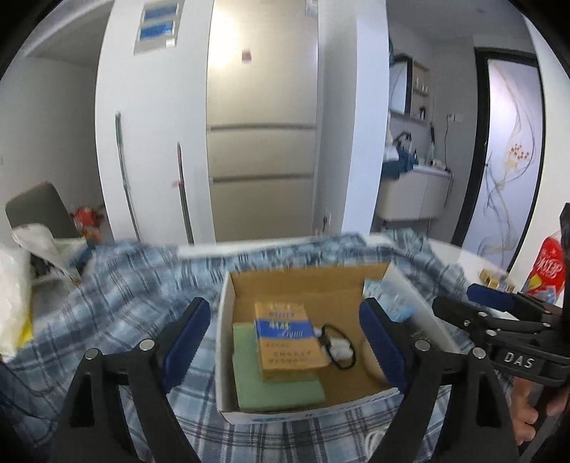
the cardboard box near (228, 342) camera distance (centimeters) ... 19.9
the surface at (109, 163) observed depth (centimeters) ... 114.0
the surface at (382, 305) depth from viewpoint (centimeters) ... 25.3
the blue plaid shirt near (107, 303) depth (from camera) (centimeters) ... 22.0
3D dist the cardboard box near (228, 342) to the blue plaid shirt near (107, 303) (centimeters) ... 19.2
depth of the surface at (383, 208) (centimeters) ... 143.5
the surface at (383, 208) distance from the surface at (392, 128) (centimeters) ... 76.6
